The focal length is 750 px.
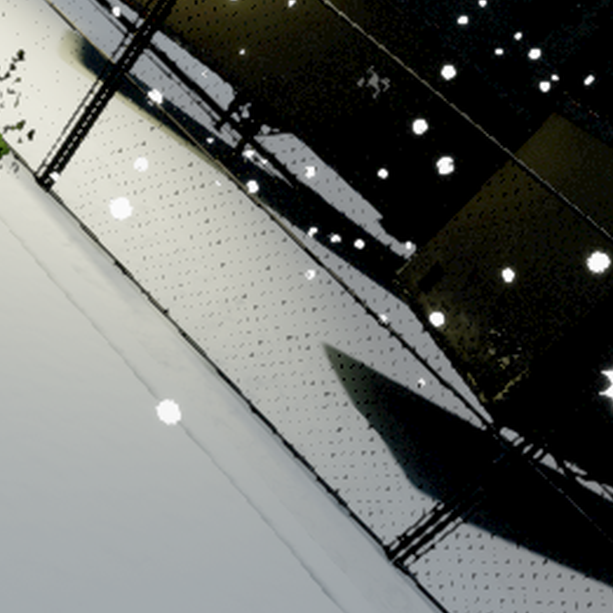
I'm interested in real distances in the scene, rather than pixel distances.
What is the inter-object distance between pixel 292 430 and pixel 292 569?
2129 mm

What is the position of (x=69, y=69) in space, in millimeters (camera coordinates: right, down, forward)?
(-4021, -3947, 12196)

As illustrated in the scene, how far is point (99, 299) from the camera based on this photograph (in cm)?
599

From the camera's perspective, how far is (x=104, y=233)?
7631mm

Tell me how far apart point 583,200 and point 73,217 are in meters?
5.21

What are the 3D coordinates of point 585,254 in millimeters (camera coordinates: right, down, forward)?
(2661, -488, 8031)

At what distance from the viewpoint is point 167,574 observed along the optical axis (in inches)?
162

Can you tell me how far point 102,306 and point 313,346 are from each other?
4.36m

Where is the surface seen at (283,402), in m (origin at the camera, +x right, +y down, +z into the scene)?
(-0.29, 0.97, 7.48)

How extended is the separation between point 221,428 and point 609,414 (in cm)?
446

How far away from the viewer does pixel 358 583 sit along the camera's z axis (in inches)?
231

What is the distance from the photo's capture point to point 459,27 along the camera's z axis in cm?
2271

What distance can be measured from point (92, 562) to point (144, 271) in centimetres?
424

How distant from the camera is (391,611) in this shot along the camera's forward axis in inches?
232

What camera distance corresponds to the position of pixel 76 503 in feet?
13.2

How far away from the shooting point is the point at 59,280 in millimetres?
5761

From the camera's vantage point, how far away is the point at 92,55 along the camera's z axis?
14159mm
